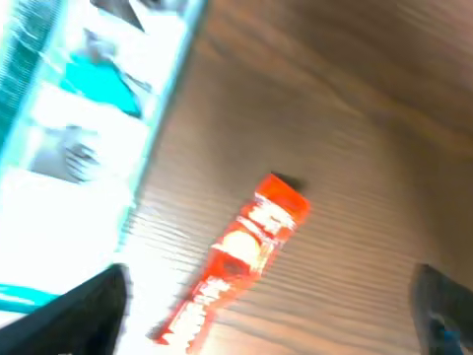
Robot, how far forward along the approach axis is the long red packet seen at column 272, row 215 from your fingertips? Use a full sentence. In the gripper's forward direction, the gap from the tips to the long red packet seen at column 272, row 215 measures 12.1 cm.
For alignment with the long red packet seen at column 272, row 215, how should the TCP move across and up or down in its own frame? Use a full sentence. The in-plane displacement from the gripper axis to the long red packet seen at column 272, row 215 amounts to 0.2 cm right and 4.7 cm down.
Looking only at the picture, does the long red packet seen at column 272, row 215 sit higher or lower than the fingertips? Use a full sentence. The long red packet seen at column 272, row 215 is higher in the picture.
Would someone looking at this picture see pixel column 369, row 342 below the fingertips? Yes.
